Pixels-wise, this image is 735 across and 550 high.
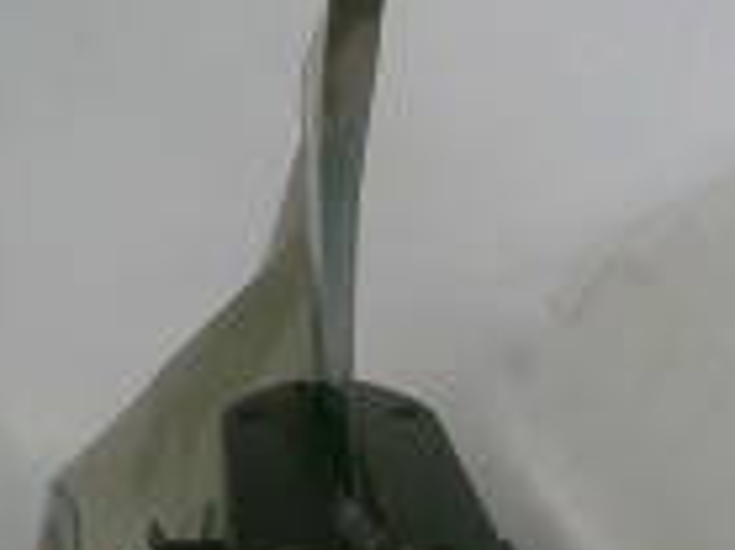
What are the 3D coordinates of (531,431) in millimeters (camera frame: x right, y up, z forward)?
(41, -40, 298)

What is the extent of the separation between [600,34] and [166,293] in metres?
0.170

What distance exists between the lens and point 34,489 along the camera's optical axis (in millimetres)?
264

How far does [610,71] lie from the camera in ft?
1.239

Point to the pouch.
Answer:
(346, 124)

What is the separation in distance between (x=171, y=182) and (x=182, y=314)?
0.145 ft

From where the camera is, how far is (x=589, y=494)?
290 millimetres

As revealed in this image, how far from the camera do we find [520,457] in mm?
292

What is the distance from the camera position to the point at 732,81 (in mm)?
384

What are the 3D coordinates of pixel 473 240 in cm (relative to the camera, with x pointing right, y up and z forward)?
(2.8, 0.9, 33.0)

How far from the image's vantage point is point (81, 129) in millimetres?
330

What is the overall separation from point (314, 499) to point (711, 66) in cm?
32.6

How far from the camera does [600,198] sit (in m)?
0.347

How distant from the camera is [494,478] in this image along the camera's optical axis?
28.8 centimetres

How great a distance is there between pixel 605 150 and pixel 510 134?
0.028 metres
